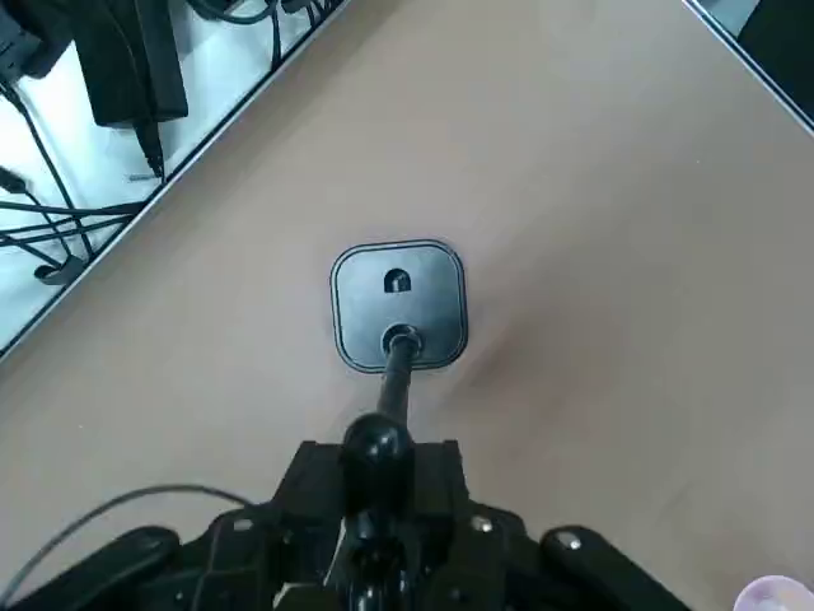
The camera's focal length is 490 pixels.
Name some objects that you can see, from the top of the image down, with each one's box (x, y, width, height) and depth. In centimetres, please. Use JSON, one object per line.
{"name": "black power adapter", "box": [67, 0, 121, 176], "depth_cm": 41.8}
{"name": "black square mount plate", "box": [331, 239, 137, 134], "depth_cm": 46.0}

